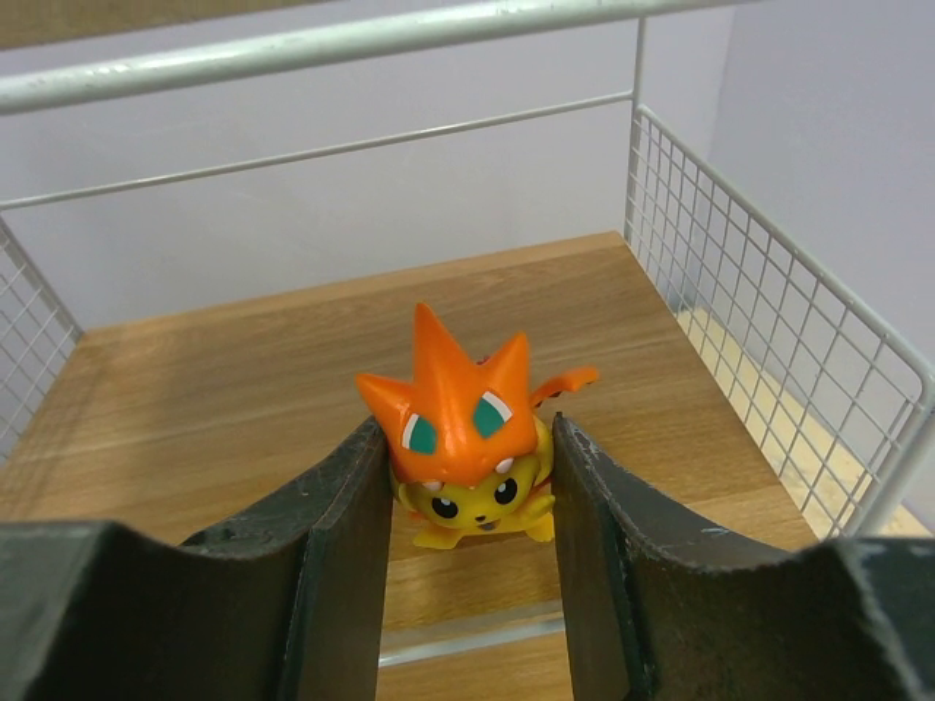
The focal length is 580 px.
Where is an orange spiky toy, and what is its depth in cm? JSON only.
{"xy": [469, 438], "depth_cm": 11.8}
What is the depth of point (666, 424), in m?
0.207
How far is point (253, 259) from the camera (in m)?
0.497
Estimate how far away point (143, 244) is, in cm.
46.3
